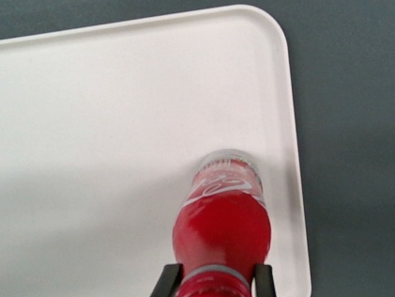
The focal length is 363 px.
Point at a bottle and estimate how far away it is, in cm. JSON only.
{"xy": [221, 225], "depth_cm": 16.9}
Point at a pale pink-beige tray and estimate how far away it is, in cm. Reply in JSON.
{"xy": [72, 149], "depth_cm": 29.2}
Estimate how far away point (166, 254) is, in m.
0.31
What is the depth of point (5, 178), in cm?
29.7
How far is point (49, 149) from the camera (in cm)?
29.2
